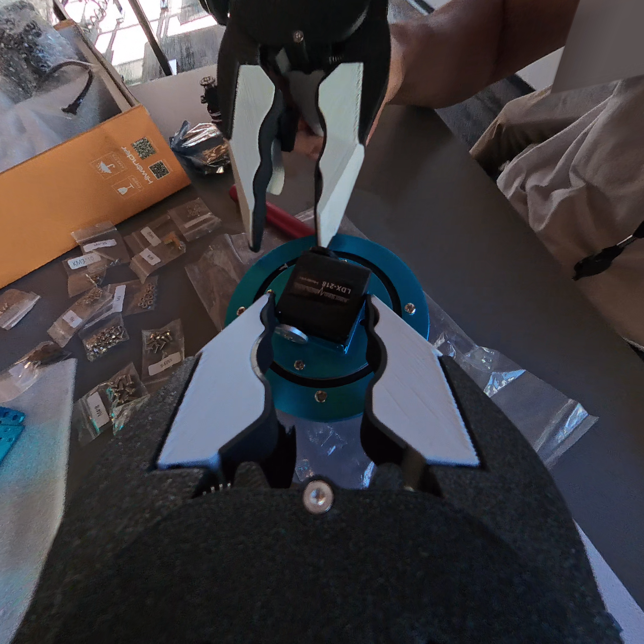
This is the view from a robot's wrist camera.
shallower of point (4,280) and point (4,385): point (4,385)
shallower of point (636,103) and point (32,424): point (32,424)
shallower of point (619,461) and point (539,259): point (619,461)
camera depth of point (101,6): 2.69 m
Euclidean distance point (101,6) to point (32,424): 4.50 m
